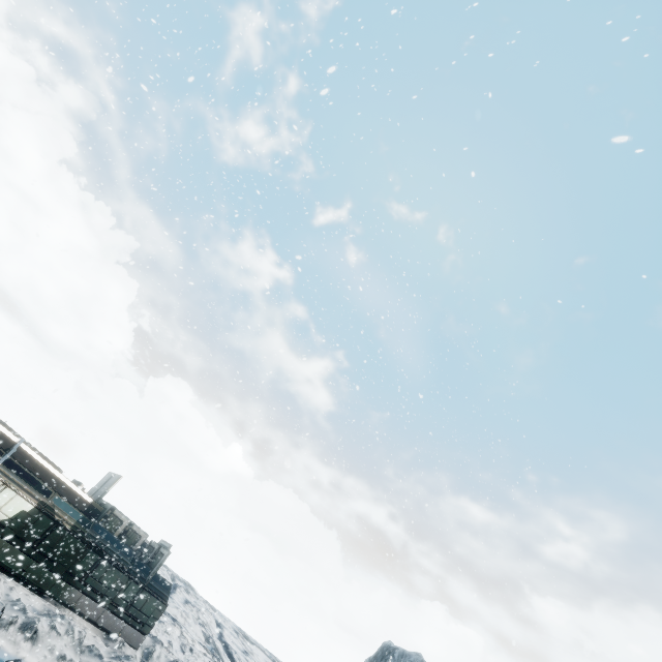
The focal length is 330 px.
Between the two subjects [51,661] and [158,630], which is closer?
[51,661]

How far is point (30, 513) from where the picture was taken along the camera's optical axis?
18812 millimetres

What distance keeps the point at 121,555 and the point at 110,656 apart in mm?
4779

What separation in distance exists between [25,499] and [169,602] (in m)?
26.4

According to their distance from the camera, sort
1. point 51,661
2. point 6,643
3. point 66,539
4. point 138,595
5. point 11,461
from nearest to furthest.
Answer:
point 6,643, point 51,661, point 66,539, point 138,595, point 11,461

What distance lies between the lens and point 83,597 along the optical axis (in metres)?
19.8

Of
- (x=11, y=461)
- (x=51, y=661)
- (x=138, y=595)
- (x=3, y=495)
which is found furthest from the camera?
(x=11, y=461)

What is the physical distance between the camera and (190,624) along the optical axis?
1406 inches

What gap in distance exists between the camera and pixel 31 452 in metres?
21.6

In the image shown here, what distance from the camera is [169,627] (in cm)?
2998

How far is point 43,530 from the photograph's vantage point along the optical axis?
19.1m

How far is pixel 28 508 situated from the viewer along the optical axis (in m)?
18.8

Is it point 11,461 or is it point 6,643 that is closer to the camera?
point 6,643

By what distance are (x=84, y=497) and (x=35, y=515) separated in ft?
13.9

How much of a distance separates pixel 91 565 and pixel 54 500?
4603mm

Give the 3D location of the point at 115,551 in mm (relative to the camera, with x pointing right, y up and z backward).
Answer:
(-13724, -14053, -21062)

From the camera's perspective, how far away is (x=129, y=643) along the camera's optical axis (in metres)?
20.9

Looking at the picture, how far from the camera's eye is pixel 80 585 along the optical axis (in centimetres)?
1975

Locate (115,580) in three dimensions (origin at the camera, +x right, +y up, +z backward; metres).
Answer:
(-13.67, -15.84, -20.98)

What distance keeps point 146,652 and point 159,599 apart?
367 centimetres

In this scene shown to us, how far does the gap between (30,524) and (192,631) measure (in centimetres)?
2595

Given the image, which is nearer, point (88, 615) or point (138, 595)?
point (88, 615)

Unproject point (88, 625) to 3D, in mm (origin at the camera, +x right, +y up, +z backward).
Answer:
(-14656, -17781, -20000)
